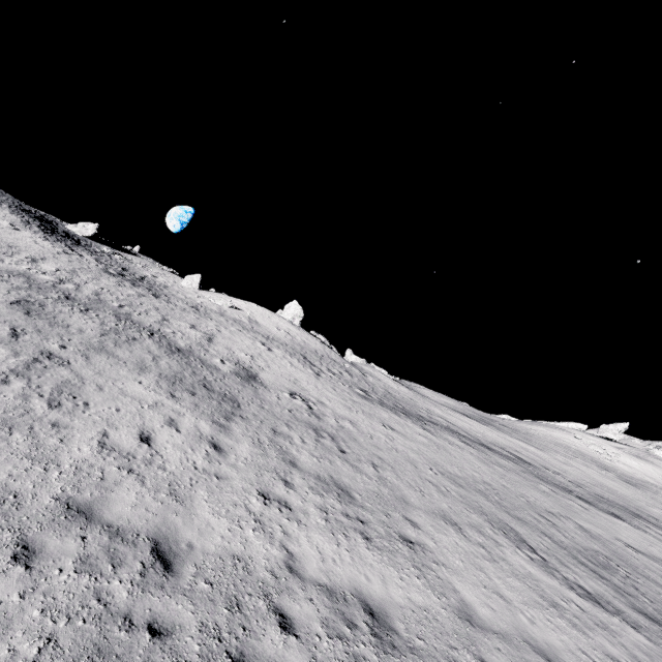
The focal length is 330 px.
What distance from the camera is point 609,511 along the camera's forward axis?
21.8 meters

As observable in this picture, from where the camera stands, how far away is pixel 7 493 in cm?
582

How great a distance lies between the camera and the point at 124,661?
4.09 meters

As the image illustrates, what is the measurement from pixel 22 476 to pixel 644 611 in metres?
17.5

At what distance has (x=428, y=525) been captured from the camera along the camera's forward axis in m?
10.4

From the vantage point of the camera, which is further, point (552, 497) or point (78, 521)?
point (552, 497)

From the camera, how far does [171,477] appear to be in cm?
795

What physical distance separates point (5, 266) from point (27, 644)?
75.6 feet

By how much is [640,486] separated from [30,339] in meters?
59.3

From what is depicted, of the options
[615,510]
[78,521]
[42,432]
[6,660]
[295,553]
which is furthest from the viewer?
[615,510]

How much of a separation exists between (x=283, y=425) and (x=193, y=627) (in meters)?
8.80

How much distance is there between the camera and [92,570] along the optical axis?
507 cm

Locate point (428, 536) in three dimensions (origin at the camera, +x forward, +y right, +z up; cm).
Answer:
(986, 291, -612)

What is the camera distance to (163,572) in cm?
552

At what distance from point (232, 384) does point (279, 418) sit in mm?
3339

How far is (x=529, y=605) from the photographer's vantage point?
28.0ft

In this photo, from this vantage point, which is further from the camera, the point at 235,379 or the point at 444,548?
the point at 235,379

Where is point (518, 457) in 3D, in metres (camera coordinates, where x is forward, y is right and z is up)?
(27.47, 15.58, -10.52)

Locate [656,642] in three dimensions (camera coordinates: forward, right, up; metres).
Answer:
(9.12, 8.96, -8.59)

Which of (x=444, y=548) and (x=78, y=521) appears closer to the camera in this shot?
(x=78, y=521)

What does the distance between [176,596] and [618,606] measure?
13.1m

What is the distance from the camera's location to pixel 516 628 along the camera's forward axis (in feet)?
24.8

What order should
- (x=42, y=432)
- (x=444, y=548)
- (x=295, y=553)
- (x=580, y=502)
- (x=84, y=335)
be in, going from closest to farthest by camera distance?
1. (x=295, y=553)
2. (x=42, y=432)
3. (x=444, y=548)
4. (x=84, y=335)
5. (x=580, y=502)
